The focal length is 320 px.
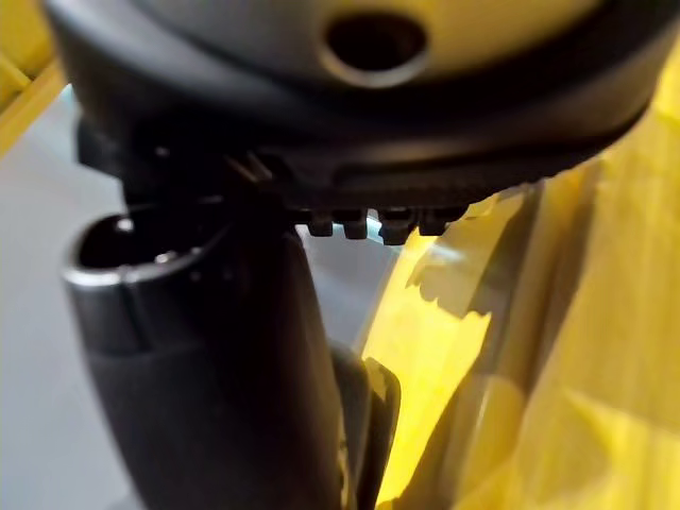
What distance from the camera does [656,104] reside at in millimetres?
111

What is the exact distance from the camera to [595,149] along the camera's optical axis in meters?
0.055

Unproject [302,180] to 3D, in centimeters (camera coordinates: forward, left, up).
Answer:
(5.9, 0.8, 1.5)

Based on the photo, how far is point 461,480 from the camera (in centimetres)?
8.9

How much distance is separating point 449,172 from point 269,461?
2.52 inches

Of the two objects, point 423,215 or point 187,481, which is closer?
point 187,481

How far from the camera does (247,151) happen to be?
0.054 m

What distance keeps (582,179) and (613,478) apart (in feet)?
0.247

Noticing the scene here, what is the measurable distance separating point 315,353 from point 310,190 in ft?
0.108

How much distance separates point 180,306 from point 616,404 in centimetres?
12.7

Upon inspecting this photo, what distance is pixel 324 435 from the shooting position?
6.9 centimetres

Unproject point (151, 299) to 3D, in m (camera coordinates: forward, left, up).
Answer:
(0.046, 0.028, -0.006)

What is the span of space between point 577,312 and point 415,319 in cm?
5.3

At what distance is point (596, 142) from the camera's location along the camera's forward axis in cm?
5.6

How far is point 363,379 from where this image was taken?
100 millimetres

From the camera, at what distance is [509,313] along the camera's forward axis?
102 mm

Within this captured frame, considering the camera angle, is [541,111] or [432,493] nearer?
[541,111]

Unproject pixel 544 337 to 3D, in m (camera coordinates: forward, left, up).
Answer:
(0.115, -0.071, -0.028)

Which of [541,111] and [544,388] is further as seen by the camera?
[544,388]

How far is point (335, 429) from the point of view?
0.076 meters

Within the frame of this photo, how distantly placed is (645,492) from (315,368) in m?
0.081
